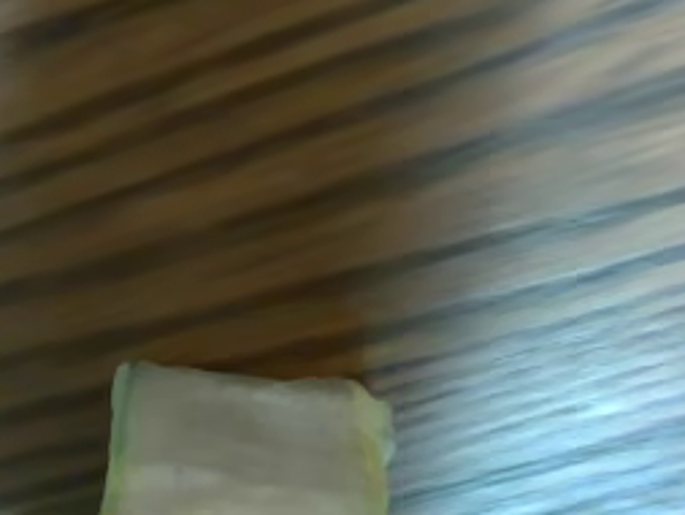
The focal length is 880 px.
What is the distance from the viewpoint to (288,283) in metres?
0.084

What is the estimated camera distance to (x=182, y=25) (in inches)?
2.92

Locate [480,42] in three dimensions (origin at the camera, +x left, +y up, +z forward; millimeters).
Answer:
(-11, 18, 76)

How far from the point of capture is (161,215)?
0.081 m

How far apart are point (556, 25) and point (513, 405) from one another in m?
0.037

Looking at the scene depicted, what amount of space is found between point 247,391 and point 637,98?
0.044 meters

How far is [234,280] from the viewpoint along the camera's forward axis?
8.4cm

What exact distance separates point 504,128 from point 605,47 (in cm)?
1.0

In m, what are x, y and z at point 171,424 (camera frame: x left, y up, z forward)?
(0.016, -0.016, 0.083)

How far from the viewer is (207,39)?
0.075 metres

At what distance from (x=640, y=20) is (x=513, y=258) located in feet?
0.076

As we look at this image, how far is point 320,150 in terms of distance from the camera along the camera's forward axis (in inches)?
3.12

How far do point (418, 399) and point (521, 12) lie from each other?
38 millimetres

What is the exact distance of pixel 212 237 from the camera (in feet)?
0.269

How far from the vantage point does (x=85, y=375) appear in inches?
3.41

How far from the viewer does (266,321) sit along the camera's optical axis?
0.086 m

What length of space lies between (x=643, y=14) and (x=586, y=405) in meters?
0.038

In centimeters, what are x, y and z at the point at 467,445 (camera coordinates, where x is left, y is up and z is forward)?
(-1.2, -1.9, 9.2)
